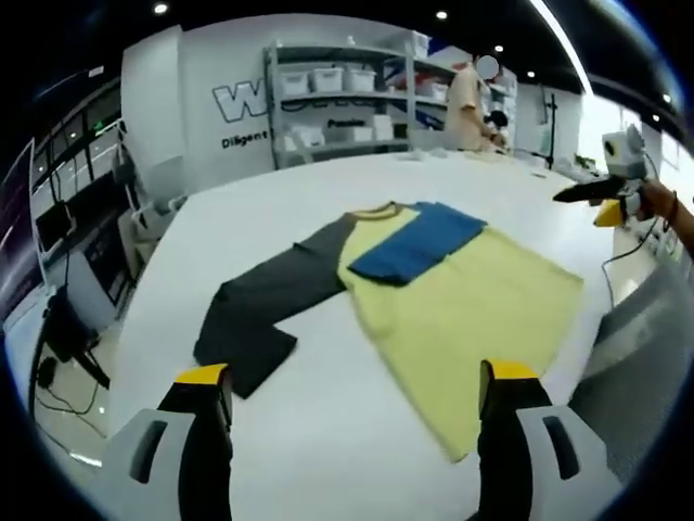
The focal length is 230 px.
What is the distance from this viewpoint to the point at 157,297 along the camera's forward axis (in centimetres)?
28.9

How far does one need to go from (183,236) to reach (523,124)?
565.9 centimetres

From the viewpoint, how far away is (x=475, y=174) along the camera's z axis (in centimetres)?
81.8

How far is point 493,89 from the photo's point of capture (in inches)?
106.46

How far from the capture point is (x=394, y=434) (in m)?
0.144

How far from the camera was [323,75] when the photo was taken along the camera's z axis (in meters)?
1.630

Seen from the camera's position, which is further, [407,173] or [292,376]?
[407,173]

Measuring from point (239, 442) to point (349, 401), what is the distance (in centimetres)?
10.9

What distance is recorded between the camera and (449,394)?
0.547 feet

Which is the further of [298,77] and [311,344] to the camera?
[298,77]

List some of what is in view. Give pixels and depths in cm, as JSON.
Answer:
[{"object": "white table", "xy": [325, 435], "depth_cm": 14.7}, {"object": "dark grey sleeve", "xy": [256, 315], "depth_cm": 25.9}, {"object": "yellow shirt", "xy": [466, 309], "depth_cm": 24.8}, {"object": "blue sleeve", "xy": [418, 241], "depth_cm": 37.2}, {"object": "person", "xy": [472, 103], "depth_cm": 115.5}]

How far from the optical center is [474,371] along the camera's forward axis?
181mm

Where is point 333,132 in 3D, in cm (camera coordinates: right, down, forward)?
(-22.6, -157.3, 254.3)

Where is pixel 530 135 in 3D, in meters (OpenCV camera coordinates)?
(3.721, -2.590, 3.142)

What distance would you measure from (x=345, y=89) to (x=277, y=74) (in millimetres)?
734

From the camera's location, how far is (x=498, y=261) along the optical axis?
32.1cm

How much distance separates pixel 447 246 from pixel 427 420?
273mm

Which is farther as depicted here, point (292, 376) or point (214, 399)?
point (292, 376)
